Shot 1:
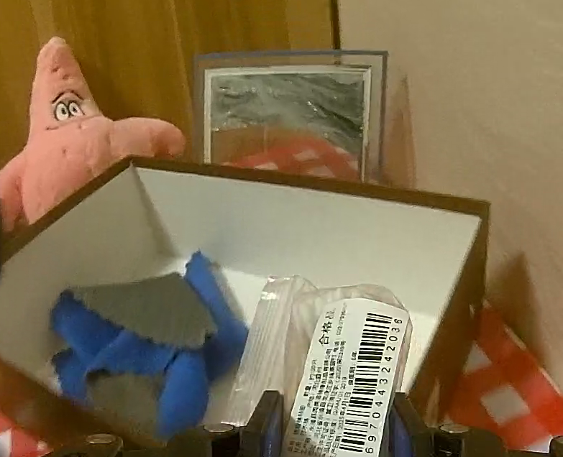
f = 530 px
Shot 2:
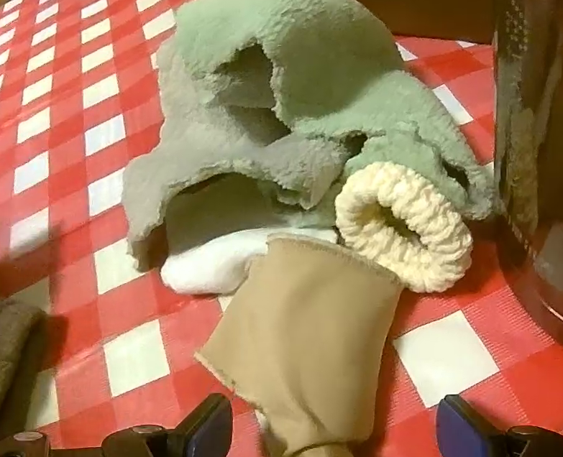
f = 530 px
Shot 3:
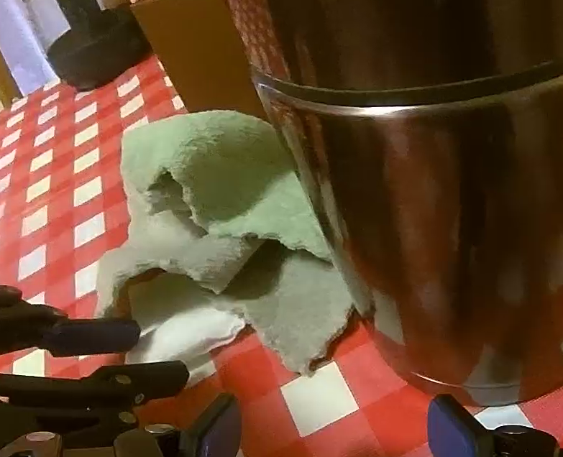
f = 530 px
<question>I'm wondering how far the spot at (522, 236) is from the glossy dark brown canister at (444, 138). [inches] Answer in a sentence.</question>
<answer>From the glossy dark brown canister at (444, 138) to the spot at (522, 236) it is 1.5 inches.</answer>
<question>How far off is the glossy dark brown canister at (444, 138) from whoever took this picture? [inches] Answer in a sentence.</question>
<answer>From where the picture was taken, the glossy dark brown canister at (444, 138) is about 4.3 inches away.</answer>
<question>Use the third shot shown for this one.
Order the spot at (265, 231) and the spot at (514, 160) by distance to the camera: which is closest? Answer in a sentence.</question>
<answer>Of the spot at (265, 231) and the spot at (514, 160), nearest the camera position is the spot at (514, 160).</answer>
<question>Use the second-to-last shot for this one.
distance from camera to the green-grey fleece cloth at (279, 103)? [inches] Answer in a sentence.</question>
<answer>From where the picture was taken, the green-grey fleece cloth at (279, 103) is about 7.8 inches away.</answer>
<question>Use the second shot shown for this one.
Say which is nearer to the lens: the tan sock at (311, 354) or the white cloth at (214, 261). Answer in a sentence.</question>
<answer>The nearer to the camera, of the tan sock at (311, 354) and the white cloth at (214, 261), is the tan sock.</answer>
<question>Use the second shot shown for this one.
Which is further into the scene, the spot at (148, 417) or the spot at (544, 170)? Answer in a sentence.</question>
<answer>As for the spot at (148, 417) and the spot at (544, 170), the farther away is the spot at (148, 417).</answer>
